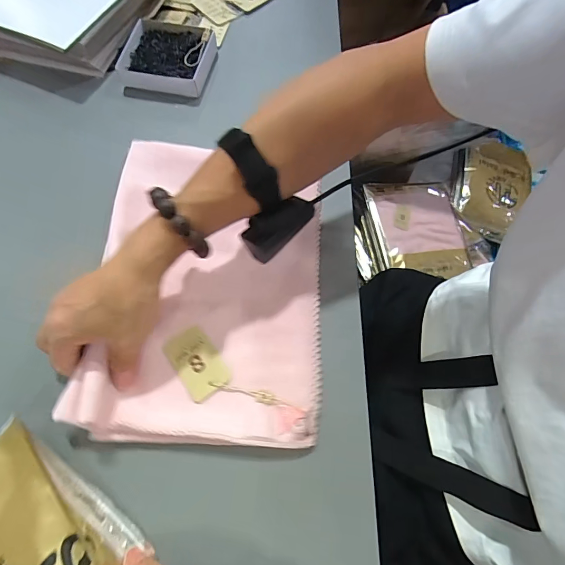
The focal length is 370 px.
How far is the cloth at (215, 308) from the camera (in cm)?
35.8
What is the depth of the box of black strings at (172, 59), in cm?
49.2
